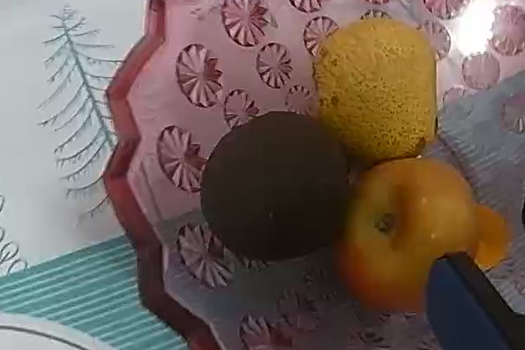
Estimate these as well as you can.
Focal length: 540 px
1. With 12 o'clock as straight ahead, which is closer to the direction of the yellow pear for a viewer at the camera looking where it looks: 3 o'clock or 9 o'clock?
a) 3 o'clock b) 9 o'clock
a
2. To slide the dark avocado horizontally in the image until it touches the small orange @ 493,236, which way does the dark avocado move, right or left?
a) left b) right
b
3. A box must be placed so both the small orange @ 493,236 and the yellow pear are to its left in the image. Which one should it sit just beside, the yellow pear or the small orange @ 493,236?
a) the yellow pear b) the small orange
b
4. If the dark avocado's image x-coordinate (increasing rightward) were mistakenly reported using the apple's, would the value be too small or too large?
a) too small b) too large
b
